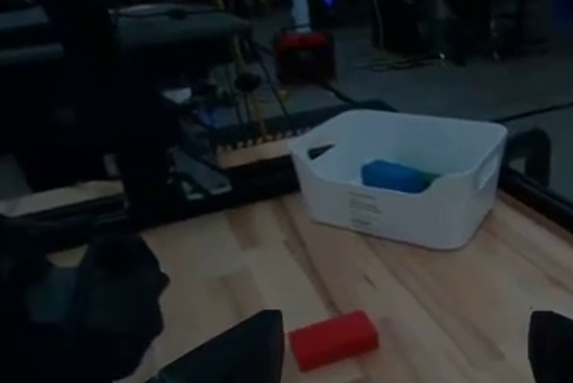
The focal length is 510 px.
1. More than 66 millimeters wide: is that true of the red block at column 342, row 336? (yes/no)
No.
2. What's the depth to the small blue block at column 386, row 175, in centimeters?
54.7 centimeters from the camera.
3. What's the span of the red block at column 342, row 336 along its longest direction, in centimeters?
Approximately 5.9 centimeters.
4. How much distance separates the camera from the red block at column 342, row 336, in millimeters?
The camera is 366 millimeters from the red block at column 342, row 336.
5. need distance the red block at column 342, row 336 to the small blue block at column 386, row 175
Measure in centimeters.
Best guess: 23.2 centimeters.
